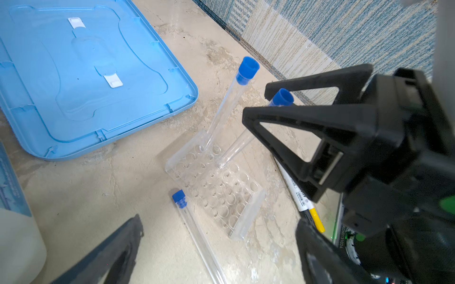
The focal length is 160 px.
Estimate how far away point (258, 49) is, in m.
0.517
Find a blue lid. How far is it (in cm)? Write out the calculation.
Pixel: (283, 99)
Endpoints: (273, 97), (293, 97)
Span in the image = 293 - 273 = 20 px
Physical span: about 1.7 cm
Distance from the camera = focal length * physical span / span in the image = 160 * 1.7 / 20 = 13.6 cm
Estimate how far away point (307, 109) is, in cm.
9.9
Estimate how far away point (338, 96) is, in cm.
13.2
